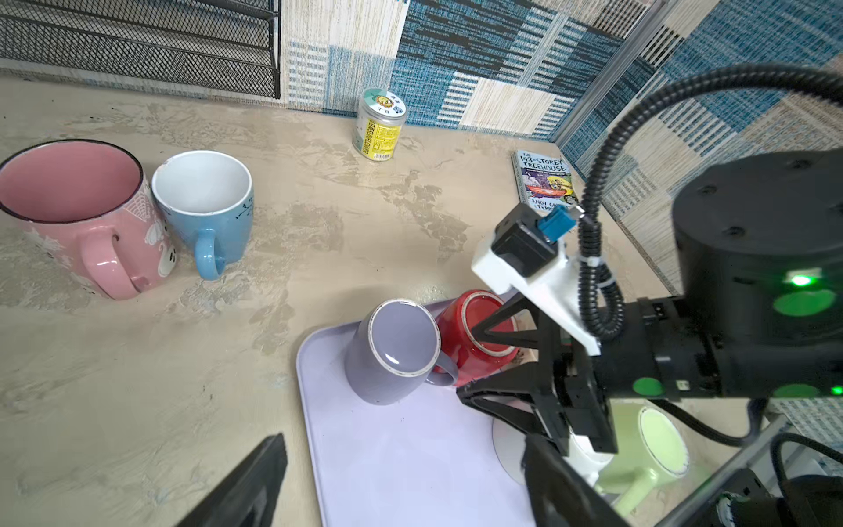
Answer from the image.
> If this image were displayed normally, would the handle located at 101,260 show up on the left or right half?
left
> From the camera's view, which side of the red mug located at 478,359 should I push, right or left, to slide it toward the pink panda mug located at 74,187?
right
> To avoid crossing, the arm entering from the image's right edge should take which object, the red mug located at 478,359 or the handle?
the red mug
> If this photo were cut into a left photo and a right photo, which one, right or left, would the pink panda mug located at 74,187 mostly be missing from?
right
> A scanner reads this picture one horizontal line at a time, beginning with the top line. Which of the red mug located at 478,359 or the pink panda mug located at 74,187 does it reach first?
the pink panda mug
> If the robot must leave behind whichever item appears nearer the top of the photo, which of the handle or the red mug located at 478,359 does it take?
the red mug
